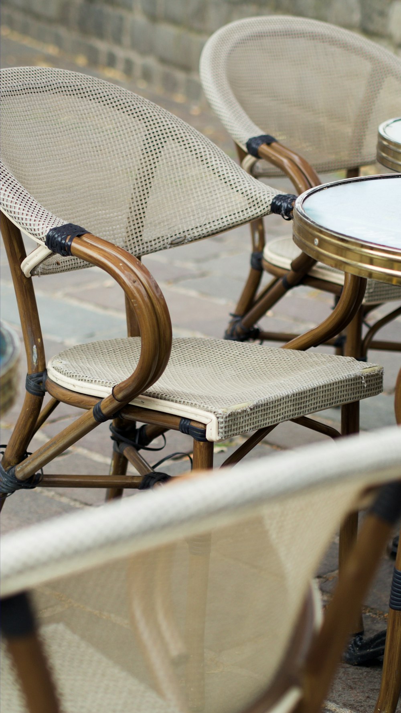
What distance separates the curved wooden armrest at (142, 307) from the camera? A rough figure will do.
6 feet
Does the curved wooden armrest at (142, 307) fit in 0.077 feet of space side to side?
no
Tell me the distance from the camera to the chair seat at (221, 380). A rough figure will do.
7 feet
